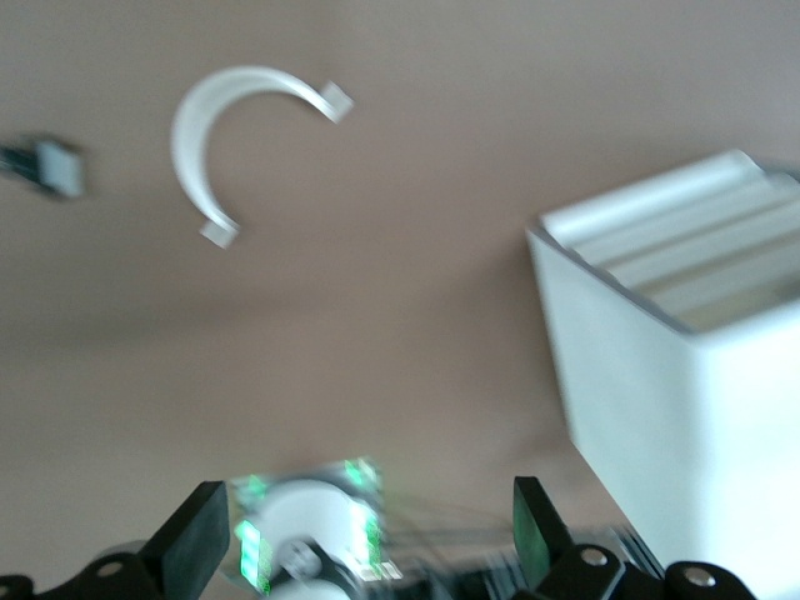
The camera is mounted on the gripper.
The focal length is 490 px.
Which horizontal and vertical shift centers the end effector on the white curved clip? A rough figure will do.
16cm left, 24cm up
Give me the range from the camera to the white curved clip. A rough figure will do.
45cm
